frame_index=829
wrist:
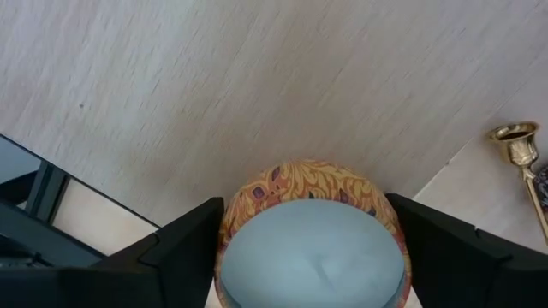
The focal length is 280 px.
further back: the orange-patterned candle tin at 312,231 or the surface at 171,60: the surface at 171,60
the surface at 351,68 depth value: 92mm
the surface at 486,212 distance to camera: 267mm
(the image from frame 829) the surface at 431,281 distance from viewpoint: 78mm
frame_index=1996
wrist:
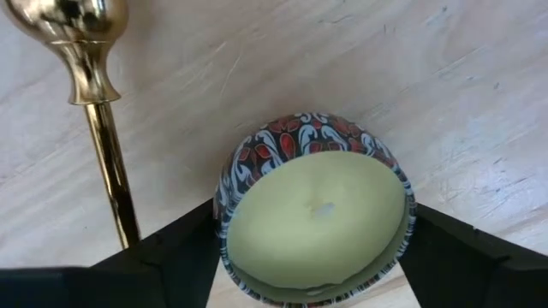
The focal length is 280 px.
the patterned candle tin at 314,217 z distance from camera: 89mm
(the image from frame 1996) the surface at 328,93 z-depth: 97mm
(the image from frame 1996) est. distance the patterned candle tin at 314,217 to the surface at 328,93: 43mm
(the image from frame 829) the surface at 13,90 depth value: 101mm
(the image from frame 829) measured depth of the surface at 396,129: 98mm
